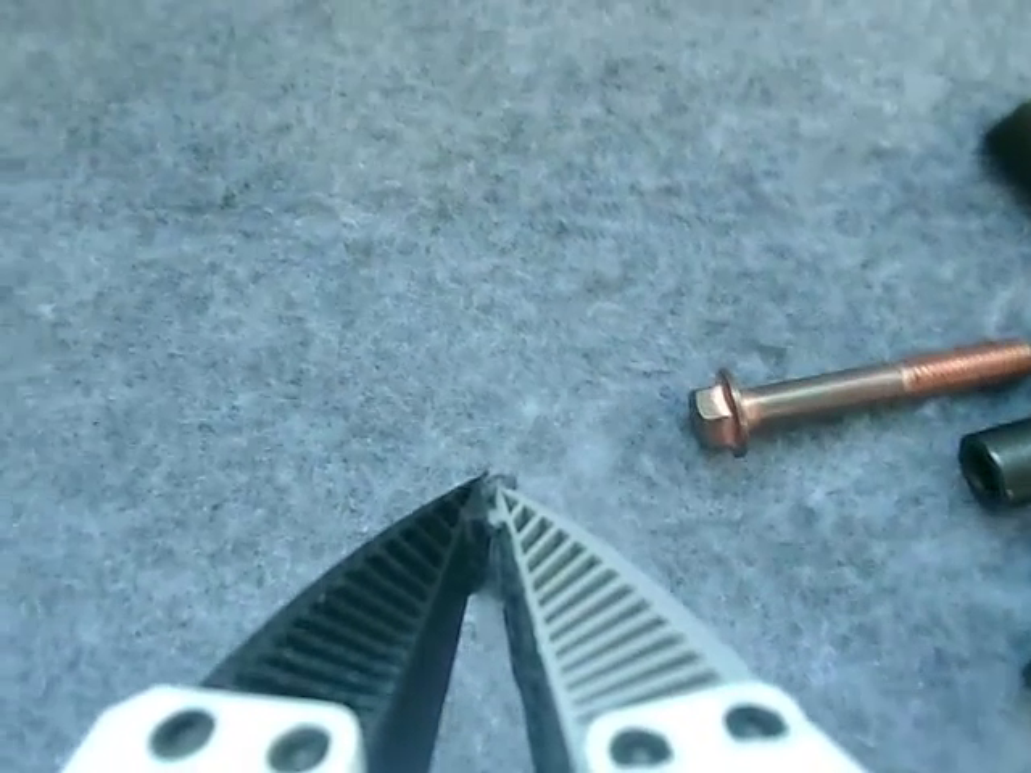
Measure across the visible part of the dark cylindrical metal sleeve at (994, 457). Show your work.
Real span ~ 1.8 cm
Edge pixels: (994, 427), (994, 506)
Span in the image = 506 - 427 = 79 px
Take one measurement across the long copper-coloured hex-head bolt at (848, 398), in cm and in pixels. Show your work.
Real span ~ 7.3 cm
Edge pixels: (692, 417), (1012, 380)
Span in the image = sqrt((1012 - 692)**2 + (417 - 380)**2) = 322 px
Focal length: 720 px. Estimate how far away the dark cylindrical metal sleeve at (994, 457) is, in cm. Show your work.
Distance = focal length * real span / span in the image = 720 * 1.8 / 79 = 16.4 cm
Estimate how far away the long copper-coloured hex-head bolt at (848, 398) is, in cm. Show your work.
Distance = focal length * real span / span in the image = 720 * 7.3 / 322 = 16.3 cm
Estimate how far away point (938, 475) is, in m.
0.166
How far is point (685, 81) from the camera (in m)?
0.182
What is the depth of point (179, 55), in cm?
20.6
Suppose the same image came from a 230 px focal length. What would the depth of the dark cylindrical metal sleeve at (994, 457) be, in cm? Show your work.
Distance = focal length * real span / span in the image = 230 * 1.8 / 79 = 5.2 cm
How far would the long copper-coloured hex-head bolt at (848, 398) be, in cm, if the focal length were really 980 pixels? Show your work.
Distance = focal length * real span / span in the image = 980 * 7.3 / 322 = 22.2 cm
